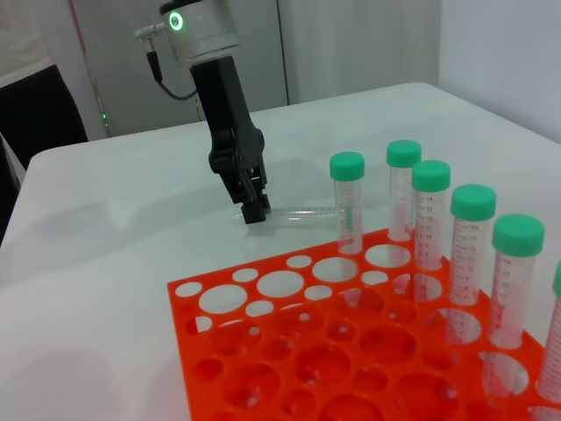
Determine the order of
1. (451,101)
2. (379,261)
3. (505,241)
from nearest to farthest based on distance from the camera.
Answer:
(505,241) < (379,261) < (451,101)

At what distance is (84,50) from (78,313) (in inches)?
68.92

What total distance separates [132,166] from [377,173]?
30.5 cm

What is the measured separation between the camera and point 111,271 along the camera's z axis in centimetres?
46.6

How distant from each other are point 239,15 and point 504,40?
1.446 meters

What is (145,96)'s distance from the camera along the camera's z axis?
2.057 meters

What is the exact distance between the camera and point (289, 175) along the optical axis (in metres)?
0.614

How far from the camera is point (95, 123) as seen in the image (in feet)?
6.782

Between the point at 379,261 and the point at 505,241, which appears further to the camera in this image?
the point at 379,261

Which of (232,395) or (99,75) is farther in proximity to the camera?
(99,75)

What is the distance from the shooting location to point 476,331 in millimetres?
283

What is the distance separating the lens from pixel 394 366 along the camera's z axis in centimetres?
25.9

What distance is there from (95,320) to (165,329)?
0.059 meters

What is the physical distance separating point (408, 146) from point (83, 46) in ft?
6.182

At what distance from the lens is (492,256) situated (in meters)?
0.404

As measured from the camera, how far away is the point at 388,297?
0.303 m

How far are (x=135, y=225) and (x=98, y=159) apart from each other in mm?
206

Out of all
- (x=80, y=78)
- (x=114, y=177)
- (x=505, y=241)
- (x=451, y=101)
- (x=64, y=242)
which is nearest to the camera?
(x=505, y=241)

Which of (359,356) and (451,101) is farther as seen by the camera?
(451,101)

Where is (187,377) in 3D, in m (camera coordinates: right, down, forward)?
(-0.049, 0.082, 0.264)

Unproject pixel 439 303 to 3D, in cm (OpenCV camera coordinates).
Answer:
(8.5, 5.1, 29.6)

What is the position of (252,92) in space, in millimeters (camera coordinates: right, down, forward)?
(-135, -480, 2135)

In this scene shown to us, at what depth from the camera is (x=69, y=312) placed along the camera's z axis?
420 millimetres
